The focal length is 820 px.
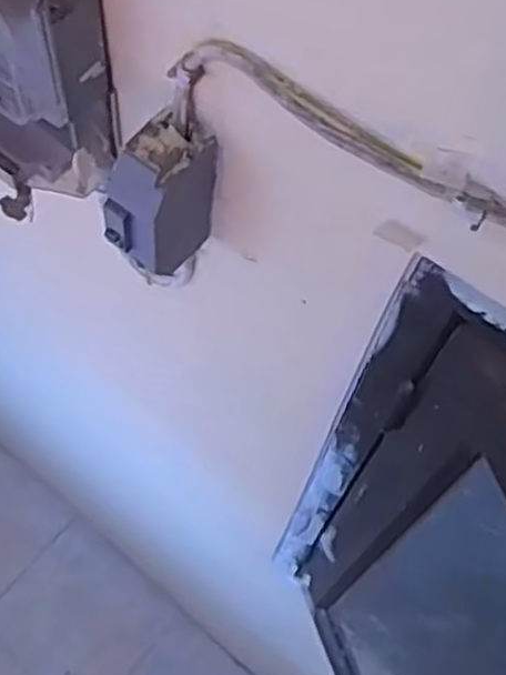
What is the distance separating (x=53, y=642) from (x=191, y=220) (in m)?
2.17

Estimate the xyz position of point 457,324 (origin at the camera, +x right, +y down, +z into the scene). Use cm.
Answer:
(12.6, -0.8, 50.8)

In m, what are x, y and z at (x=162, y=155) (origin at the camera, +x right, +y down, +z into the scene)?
(-0.057, -0.115, 0.510)

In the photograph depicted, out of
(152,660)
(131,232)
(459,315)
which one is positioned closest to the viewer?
(459,315)

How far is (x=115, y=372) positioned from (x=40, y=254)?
451 mm

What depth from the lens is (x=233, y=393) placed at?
8.773ft

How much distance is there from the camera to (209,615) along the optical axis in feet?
8.32

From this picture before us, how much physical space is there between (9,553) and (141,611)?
0.44 metres

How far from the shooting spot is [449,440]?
58.5 centimetres

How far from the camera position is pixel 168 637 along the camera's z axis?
2.51 meters

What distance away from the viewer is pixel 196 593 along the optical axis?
2553 millimetres

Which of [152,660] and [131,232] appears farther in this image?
[152,660]

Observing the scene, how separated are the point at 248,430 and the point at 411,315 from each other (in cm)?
215.6

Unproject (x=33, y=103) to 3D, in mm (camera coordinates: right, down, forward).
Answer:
(-143, -152, 518)

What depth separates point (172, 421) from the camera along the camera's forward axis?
266.4cm

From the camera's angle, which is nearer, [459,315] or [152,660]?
[459,315]

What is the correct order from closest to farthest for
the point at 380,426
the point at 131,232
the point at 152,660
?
1. the point at 131,232
2. the point at 380,426
3. the point at 152,660

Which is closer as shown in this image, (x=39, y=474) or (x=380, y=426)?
(x=380, y=426)

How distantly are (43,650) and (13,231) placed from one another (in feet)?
4.02

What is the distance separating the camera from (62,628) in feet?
8.06

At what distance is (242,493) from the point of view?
103.70 inches

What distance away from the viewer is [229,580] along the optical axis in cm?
256.5

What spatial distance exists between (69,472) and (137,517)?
256mm
